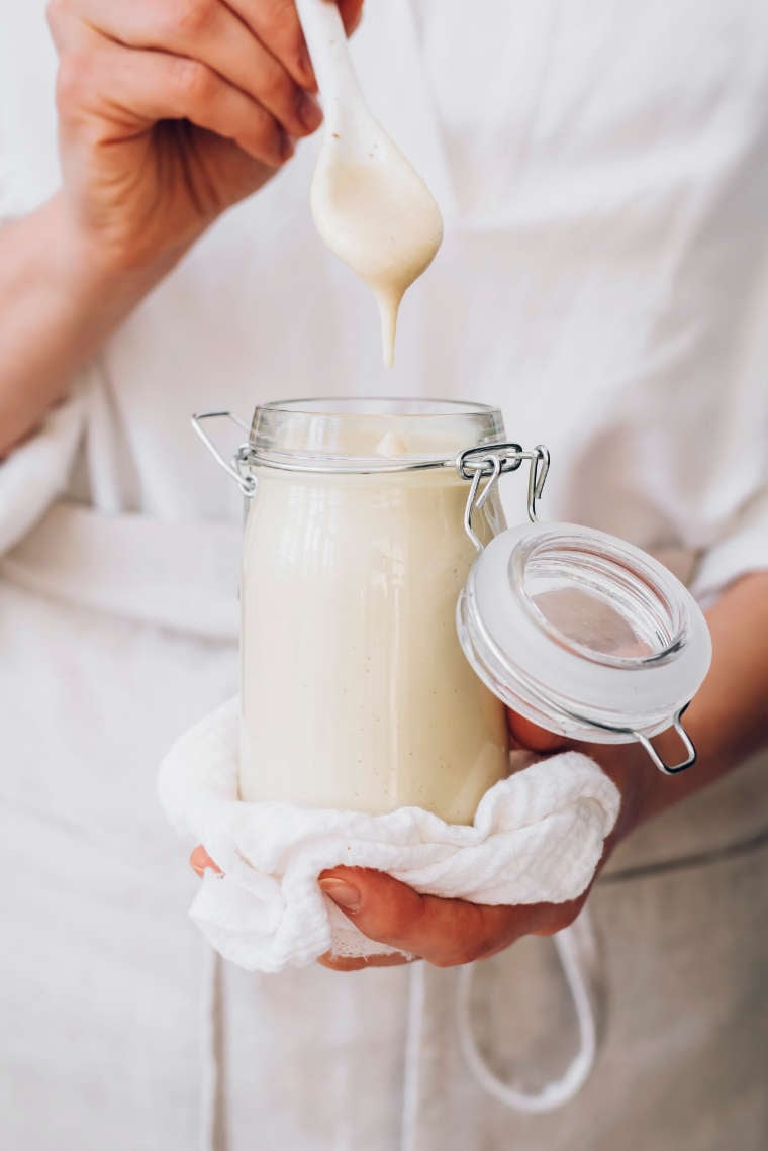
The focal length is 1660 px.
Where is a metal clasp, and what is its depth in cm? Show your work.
Location: (494, 471)
Edge pixels: (467, 497), (546, 448)
Span in pixels = √((546 − 467)² + (497 − 448)²) = 93 px
True span ≈ 3.1 cm
Depth = focal length × true span ÷ span in pixels = 1660 × 3.1 ÷ 93 = 55.3 cm
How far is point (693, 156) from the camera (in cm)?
70.0
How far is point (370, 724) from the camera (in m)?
0.542
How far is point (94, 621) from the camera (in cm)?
75.6
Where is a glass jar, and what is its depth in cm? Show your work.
Location: (421, 598)
Edge pixels: (246, 540), (684, 705)
Span in pixels = √((684 − 246)² + (705 − 540)²) = 468 px
True span ≈ 15.3 cm
Depth = focal length × true span ÷ span in pixels = 1660 × 15.3 ÷ 468 = 54.3 cm
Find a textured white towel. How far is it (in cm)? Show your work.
Location: (404, 845)
Edge pixels: (180, 831), (611, 828)
Span in pixels = √((611 − 180)² + (831 − 828)²) = 431 px
True span ≈ 14.2 cm
Depth = focal length × true span ÷ span in pixels = 1660 × 14.2 ÷ 431 = 54.7 cm
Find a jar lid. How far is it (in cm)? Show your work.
Location: (584, 632)
Edge pixels: (471, 572), (694, 692)
Span in pixels = √((694 − 471)² + (692 − 572)²) = 253 px
True span ≈ 7.8 cm
Depth = focal length × true span ÷ span in pixels = 1660 × 7.8 ÷ 253 = 51.2 cm
